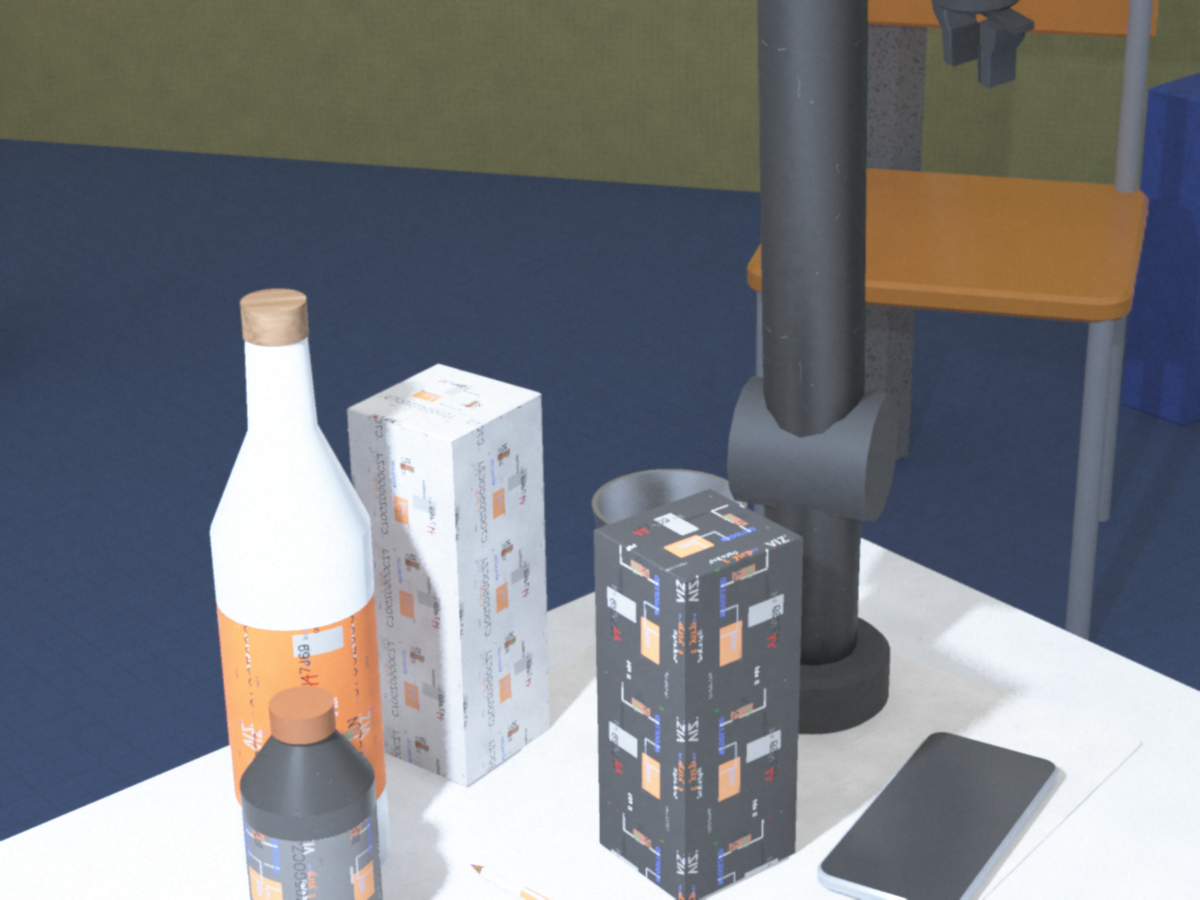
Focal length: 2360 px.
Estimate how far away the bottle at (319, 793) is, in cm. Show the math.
Real span ≈ 6.1 cm
Opposite edges: (241, 799), (375, 790)
Span in the image = sqrt((375 - 241)^2 + (799 - 790)^2) = 134 px
Depth = focal length * real span / span in the image = 2360 * 6.1 / 134 = 107.4 cm
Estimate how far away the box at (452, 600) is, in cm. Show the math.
Real span ≈ 22.3 cm
Opposite edges: (442, 365), (460, 783)
Span in the image = sqrt((460 - 442)^2 + (783 - 365)^2) = 418 px
Depth = focal length * real span / span in the image = 2360 * 22.3 / 418 = 125.9 cm
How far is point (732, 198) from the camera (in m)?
4.392
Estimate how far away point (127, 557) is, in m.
3.093
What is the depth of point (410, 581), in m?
1.226
